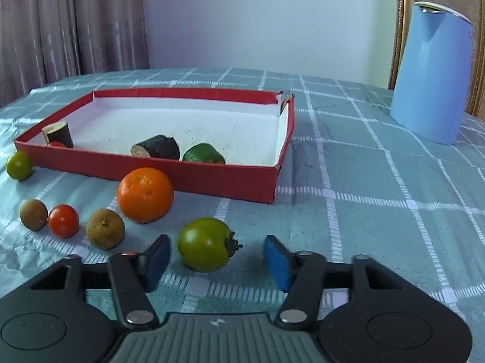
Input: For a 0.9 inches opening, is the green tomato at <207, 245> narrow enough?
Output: nope
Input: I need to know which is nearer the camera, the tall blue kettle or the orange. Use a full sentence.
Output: From the camera's viewpoint, the closer of the tall blue kettle and the orange is the orange.
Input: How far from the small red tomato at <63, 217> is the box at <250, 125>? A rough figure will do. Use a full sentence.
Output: Going straight from the box at <250, 125> to the small red tomato at <63, 217> covers 10 inches.
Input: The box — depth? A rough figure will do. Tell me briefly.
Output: The depth at the box is 13 inches.
